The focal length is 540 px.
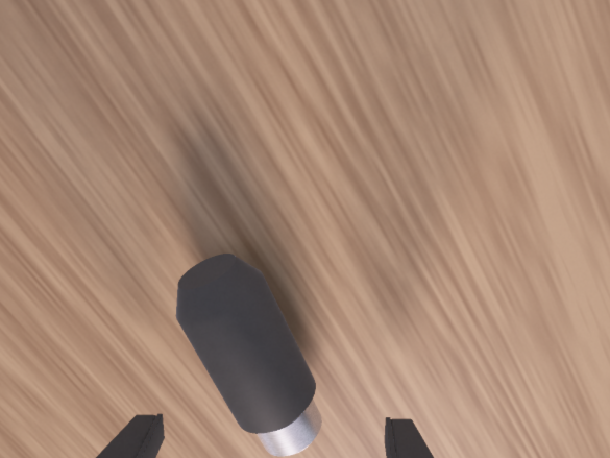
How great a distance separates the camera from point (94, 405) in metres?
0.167

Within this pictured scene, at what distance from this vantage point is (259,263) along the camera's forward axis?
0.141 metres

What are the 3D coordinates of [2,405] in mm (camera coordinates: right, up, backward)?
(-91, -53, -170)

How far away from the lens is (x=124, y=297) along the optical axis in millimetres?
149

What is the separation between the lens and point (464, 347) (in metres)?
0.147

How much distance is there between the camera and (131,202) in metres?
0.137

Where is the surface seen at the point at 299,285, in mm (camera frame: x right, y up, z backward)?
(-1, -15, -143)

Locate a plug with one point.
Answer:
[249, 352]

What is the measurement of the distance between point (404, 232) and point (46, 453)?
0.441 feet

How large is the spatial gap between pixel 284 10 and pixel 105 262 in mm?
79

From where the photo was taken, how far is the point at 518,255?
5.26 inches

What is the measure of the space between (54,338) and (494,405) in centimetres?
12.7

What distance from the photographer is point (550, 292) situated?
13.7 centimetres

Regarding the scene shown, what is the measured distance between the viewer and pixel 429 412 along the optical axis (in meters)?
0.158

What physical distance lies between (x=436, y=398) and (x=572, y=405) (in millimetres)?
39
